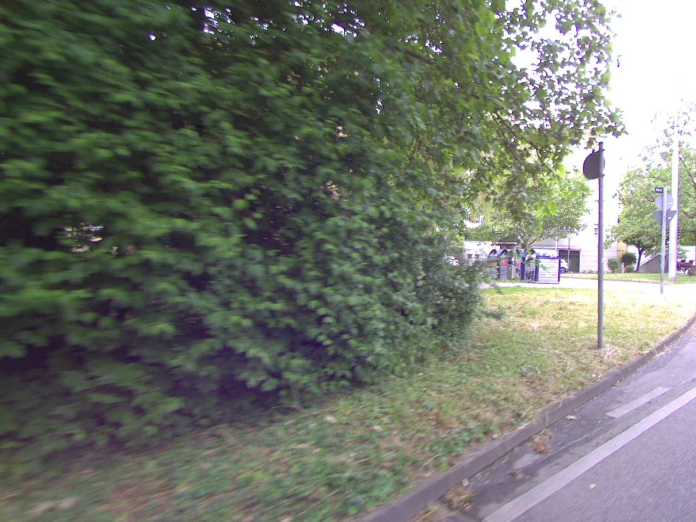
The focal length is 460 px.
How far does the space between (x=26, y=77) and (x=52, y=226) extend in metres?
0.72

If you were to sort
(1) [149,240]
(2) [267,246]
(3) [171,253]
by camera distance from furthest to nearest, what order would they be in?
(2) [267,246] > (1) [149,240] > (3) [171,253]

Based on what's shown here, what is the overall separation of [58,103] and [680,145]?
1388 inches

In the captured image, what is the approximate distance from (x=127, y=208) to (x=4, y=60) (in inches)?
31.7

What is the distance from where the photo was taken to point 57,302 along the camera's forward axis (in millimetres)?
2553

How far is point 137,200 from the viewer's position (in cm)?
288

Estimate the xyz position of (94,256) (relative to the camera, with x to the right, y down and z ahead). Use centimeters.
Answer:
(-134, -3, 254)

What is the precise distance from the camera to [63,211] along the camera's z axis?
2.43 metres

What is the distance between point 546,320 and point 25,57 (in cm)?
926

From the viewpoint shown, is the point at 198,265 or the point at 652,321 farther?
the point at 652,321

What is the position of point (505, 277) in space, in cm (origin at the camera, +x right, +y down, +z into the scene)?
(860, 88, 2450)

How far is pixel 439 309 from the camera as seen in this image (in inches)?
244

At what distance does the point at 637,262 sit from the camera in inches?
2170

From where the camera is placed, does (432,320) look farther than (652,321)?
No

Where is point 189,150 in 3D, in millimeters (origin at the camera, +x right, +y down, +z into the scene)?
(-915, -620, 2734)

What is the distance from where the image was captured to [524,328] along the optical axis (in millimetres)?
8086

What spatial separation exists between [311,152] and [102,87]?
4.82 ft

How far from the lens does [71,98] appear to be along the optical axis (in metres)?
2.34

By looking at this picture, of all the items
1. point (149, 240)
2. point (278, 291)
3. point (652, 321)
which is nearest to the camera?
point (149, 240)

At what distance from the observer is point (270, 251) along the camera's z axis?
3829 millimetres

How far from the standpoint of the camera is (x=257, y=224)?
3.58 metres

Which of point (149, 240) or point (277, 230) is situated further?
point (277, 230)

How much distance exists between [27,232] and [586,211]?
58.0 meters
